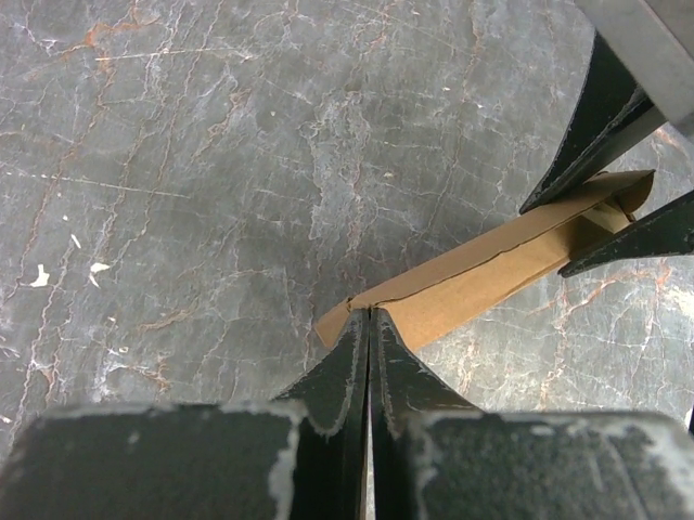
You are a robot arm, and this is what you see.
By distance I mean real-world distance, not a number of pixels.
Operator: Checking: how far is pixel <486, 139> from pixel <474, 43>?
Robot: ~7.0 centimeters
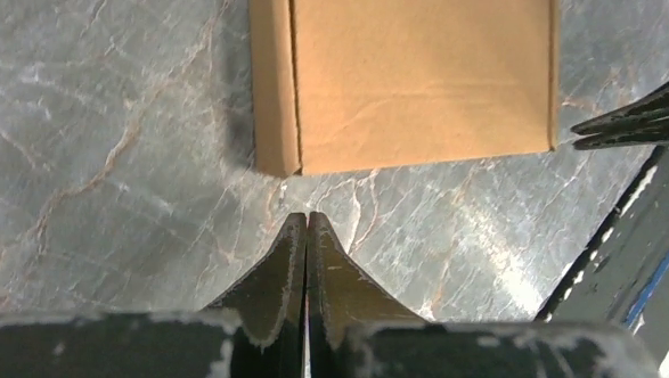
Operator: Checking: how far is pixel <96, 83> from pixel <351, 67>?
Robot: ~7.9 centimeters
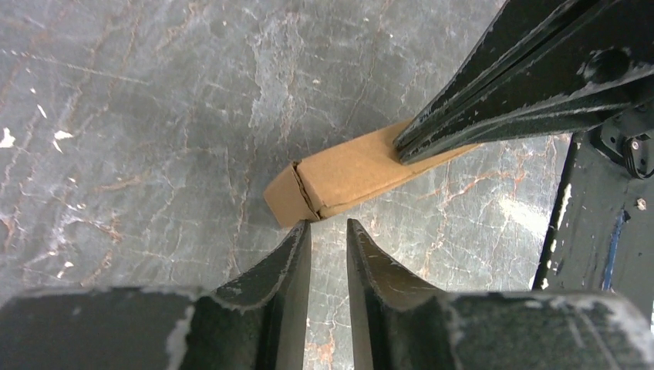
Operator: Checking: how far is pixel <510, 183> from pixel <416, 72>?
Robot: ~12.0 centimeters
